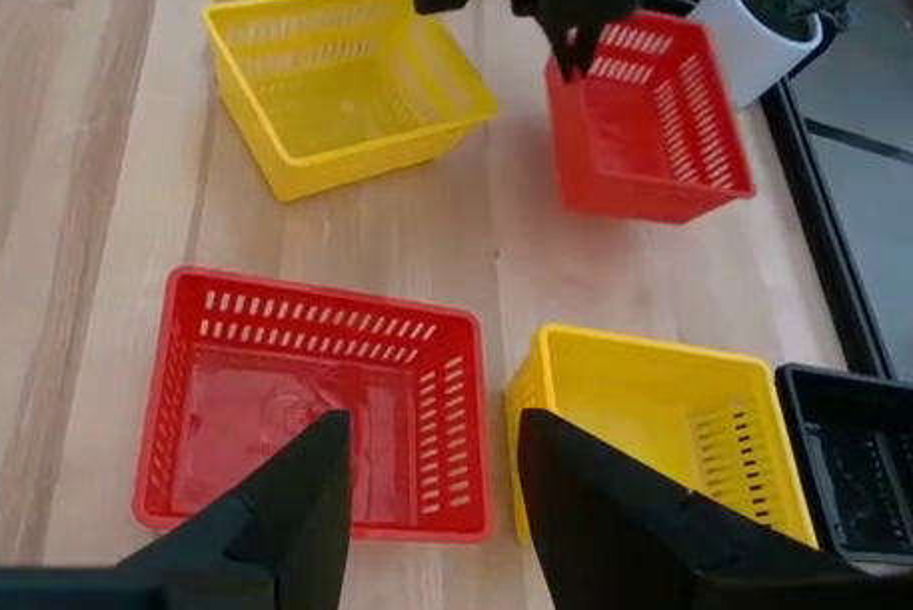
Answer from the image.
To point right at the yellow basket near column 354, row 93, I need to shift 2.5 centimetres left and 4.6 centimetres up.
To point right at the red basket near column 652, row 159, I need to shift 18.5 centimetres right and 0.2 centimetres up.
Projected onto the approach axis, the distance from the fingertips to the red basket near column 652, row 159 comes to 38.1 centimetres.
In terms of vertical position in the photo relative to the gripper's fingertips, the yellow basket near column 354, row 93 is further up.
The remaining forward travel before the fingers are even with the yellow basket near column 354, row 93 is 37.2 centimetres.
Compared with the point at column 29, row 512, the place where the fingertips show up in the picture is higher.
